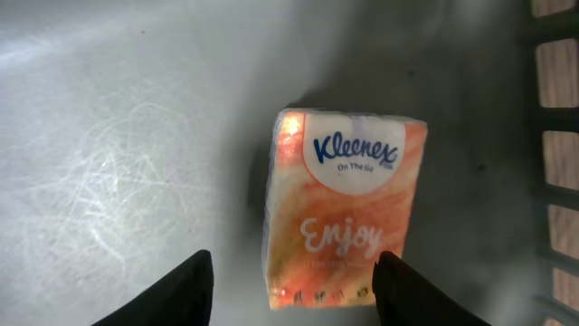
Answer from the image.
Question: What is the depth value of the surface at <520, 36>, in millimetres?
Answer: 123

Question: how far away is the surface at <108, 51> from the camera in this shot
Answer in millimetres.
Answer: 99

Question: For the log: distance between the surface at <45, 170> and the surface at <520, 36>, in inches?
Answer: 7.6

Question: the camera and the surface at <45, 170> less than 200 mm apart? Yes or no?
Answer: Yes.

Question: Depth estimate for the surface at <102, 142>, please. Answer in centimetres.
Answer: 10.6

